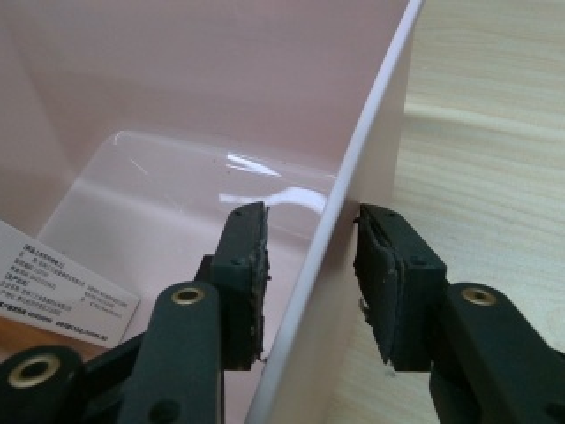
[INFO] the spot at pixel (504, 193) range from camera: 20.0 cm
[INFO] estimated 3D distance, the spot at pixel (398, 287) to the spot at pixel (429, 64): 22.7 cm
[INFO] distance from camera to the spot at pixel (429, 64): 25.5 cm
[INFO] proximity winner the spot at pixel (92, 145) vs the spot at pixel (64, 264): the spot at pixel (64, 264)
